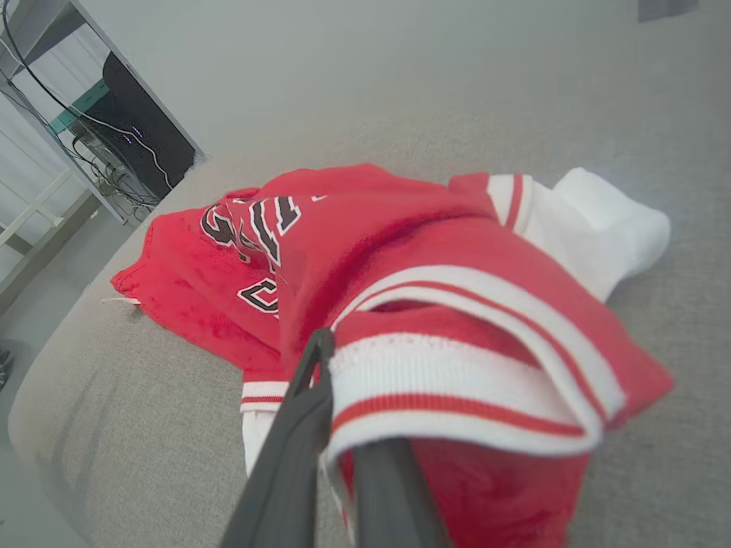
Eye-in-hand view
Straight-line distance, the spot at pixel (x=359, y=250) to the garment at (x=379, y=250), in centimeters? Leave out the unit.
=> 0.6
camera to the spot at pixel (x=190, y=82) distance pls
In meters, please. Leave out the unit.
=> 0.825
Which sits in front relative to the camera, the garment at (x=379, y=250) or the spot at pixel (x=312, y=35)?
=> garment at (x=379, y=250)
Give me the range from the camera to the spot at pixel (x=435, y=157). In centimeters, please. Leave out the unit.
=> 28.0
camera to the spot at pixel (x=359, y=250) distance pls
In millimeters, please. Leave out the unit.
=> 119
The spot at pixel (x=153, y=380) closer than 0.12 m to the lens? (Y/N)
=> N
